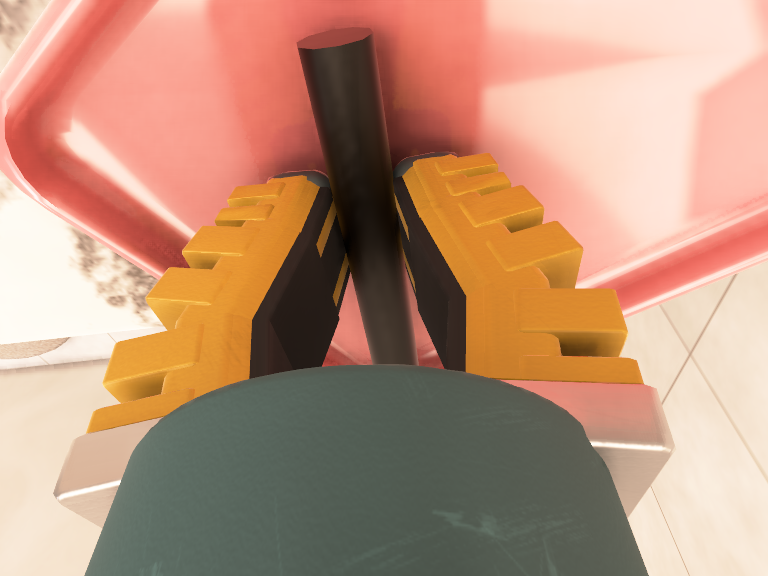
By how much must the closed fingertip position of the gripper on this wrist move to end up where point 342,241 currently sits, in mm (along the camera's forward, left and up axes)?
(4, 8, 0)

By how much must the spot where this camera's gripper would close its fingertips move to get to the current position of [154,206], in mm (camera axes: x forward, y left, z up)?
(13, 63, 11)

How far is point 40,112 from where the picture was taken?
0.108 meters

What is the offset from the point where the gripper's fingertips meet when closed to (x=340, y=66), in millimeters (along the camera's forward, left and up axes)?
(-31, 5, 30)

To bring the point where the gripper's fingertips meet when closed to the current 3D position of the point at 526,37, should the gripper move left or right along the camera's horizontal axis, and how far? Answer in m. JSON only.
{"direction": "right", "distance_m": 0.035}

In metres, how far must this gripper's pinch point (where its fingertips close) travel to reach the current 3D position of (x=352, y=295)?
0.045

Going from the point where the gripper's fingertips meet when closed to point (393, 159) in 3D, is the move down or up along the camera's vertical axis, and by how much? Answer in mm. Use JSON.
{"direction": "up", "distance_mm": 22}

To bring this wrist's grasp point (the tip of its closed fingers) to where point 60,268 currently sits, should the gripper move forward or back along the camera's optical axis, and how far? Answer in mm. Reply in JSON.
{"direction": "forward", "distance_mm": 35}

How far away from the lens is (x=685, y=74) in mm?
108

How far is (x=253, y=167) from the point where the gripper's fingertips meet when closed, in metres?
0.038

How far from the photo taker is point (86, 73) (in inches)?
4.09

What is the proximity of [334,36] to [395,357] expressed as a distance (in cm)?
9.0

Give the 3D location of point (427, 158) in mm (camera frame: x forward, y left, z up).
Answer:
(109, -10, 31)

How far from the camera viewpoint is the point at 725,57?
0.345 feet

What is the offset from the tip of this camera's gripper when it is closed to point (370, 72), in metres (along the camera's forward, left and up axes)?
(-0.027, -0.001, 0.030)

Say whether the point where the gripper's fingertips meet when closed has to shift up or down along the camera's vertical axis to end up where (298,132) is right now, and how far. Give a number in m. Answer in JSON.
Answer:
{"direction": "up", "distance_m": 0.027}

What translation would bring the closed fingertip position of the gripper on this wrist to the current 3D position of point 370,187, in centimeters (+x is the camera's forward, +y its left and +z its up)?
(-1.3, 0.0, 1.0)

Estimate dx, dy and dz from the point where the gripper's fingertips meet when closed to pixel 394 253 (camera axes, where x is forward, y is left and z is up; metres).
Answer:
(0.001, -0.006, -0.004)
